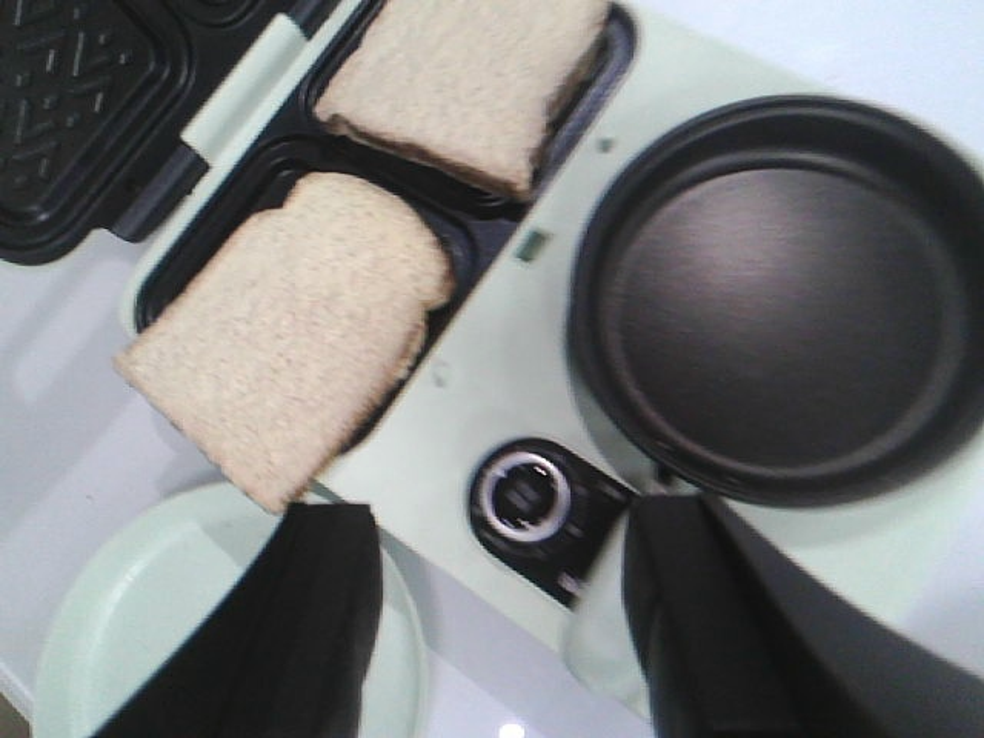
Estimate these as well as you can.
**Question:** Please report the distance between the lens and the slice at (x=299, y=326).
[A] 6.7 centimetres
[B] 32.3 centimetres
[C] 14.7 centimetres
**Answer:** B

**Question:** I'm wondering whether the slice at (x=299, y=326) is less wide than 9 centimetres.
[A] Yes
[B] No
**Answer:** B

**Question:** What's the distance between the slice at (x=299, y=326) and the plate at (x=165, y=569)?
[A] 14.7 centimetres
[B] 9.4 centimetres
**Answer:** A

**Question:** How far does the plate lie from the point of view of this shot?
[A] 37.1 centimetres
[B] 25.0 centimetres
**Answer:** A

